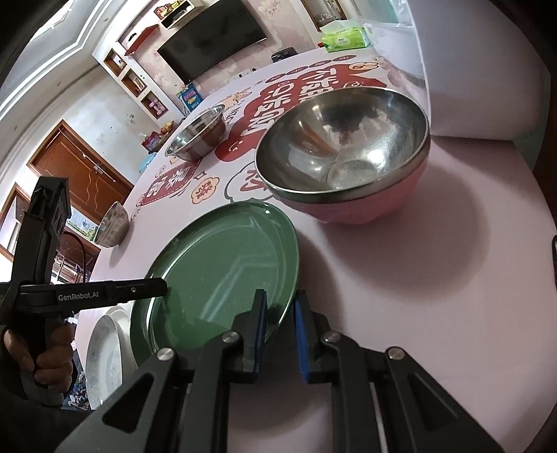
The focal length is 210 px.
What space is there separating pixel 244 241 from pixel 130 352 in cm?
18.4

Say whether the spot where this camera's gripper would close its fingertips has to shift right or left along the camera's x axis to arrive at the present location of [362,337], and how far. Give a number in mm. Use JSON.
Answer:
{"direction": "right", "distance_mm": 48}

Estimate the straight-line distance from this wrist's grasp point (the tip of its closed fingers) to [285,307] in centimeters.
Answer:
1.4

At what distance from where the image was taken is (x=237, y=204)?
193mm

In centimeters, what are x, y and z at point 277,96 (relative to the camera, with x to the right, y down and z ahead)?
(-0.4, -29.5, 36.5)

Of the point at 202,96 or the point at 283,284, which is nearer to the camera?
the point at 283,284

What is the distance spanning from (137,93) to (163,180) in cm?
265.7

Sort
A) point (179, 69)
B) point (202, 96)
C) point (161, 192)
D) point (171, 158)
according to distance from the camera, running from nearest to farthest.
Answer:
point (161, 192), point (171, 158), point (179, 69), point (202, 96)

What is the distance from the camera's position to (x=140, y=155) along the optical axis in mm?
2912

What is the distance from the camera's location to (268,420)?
10.5 centimetres

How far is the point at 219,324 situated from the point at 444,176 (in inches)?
8.31

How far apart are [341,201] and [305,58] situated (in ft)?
2.27

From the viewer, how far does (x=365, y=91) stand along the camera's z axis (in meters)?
0.12

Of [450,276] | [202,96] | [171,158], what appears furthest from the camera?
[202,96]

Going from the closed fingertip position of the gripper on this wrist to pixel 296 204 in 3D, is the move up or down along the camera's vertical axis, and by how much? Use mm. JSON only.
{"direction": "up", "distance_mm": 56}

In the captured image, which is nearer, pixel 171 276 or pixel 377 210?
pixel 377 210

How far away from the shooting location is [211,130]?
315 millimetres

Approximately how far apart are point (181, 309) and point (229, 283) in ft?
0.17

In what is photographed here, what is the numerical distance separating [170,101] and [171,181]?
96.71 inches

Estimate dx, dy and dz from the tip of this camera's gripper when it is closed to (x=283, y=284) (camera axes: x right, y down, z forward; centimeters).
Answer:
(0.1, -1.0, 0.1)

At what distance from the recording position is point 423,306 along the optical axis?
10.2 centimetres

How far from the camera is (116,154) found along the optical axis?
8.238ft

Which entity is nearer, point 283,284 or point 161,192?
point 283,284

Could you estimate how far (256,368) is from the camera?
0.07 m

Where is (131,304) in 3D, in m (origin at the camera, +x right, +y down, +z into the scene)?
(-0.184, 0.080, 0.211)

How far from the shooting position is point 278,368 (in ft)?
0.41

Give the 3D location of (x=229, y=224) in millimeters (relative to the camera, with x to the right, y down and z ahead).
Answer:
(-46, -15, 194)
